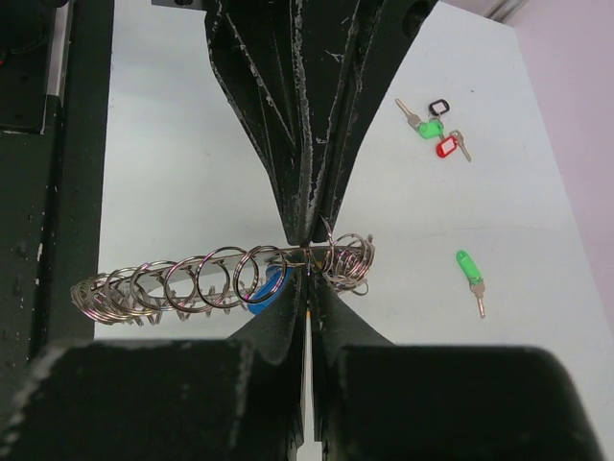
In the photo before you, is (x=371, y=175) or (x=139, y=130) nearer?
(x=139, y=130)

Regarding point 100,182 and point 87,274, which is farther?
point 100,182

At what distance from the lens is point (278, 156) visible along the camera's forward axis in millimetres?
129

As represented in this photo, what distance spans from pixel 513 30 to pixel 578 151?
0.939 feet

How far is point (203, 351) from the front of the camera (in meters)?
0.034

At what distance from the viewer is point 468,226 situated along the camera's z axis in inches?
20.23

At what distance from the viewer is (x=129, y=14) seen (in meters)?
0.403

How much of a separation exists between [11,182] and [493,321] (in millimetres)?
538

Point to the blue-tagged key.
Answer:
(263, 291)

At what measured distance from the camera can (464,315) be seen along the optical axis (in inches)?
18.28

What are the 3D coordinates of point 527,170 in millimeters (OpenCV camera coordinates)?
(351, -101, 605)

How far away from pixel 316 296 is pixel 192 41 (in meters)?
0.418

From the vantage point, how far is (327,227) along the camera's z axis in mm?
136

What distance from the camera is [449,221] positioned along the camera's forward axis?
50.2 cm

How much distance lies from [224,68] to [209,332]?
0.263 meters

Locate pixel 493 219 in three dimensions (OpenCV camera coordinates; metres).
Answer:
(0.262, -0.019, 0.538)

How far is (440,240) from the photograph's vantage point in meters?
0.486

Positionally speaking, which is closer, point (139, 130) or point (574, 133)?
point (139, 130)
